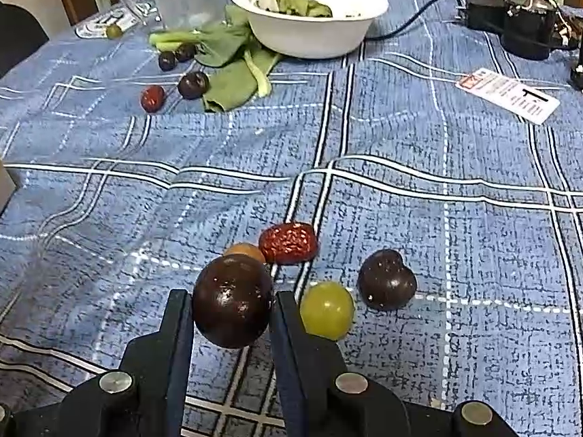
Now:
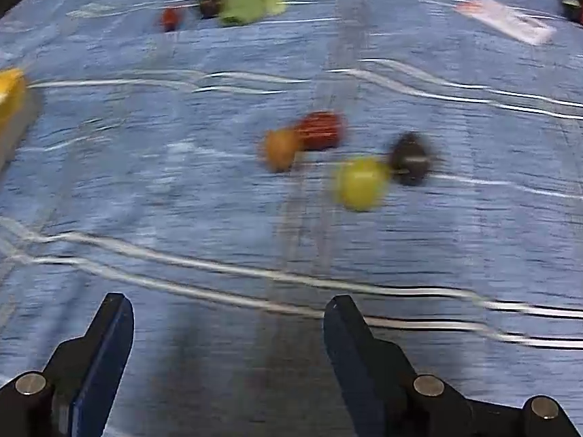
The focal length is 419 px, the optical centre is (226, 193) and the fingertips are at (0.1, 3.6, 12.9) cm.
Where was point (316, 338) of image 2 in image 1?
out of view
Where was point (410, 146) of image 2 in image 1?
[385, 269]
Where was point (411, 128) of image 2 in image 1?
[391, 239]
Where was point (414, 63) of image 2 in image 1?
[403, 158]
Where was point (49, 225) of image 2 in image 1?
[6, 327]
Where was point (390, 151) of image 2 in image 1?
[365, 269]
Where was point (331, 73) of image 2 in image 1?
[310, 172]
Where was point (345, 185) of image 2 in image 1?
[309, 312]
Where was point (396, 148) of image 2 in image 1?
[372, 266]
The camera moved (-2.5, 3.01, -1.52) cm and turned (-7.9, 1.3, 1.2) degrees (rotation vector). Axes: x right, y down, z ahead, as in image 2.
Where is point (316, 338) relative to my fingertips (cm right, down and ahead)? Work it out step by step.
Match in image 1: out of view, so can't triangulate
Depth by eye ≈ 15.6 cm
Right of the camera ≈ 3.6 cm
Down from the camera ≈ 5.7 cm
From the fingertips = (right, down, depth) - fingertips = (3.6, 5.7, 15.6) - (0.1, 3.6, 12.9) = (3.5, 2.1, 2.7) cm
Between the fingers? no
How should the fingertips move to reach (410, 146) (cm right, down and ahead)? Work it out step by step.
Match in image 1: (385, 269)
Lens distortion: too large to triangulate
Depth by eye ≈ 18.8 cm
Right of the camera ≈ 8.9 cm
Down from the camera ≈ -2.3 cm
From the fingertips = (right, down, depth) - fingertips = (8.9, -2.3, 18.8) - (0.1, 3.6, 12.9) = (8.8, -5.9, 5.9) cm
Between the fingers? no
